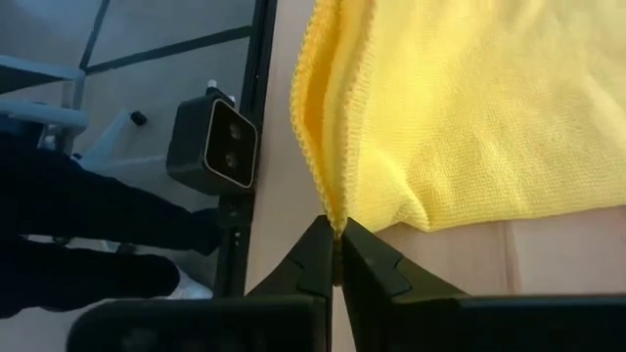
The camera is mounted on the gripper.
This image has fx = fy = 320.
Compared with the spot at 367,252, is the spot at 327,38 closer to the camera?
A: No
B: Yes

A

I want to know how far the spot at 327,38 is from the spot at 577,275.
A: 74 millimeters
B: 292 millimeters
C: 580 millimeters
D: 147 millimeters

D

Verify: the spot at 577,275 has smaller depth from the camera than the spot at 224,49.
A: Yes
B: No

A

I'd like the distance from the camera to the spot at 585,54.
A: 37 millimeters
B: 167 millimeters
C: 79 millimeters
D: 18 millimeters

B

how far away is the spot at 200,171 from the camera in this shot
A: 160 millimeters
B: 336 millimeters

A

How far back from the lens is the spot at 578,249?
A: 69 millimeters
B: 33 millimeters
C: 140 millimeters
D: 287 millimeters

C

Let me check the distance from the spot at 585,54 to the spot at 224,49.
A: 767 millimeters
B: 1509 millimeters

B

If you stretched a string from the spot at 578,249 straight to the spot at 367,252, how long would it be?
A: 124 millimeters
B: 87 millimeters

A

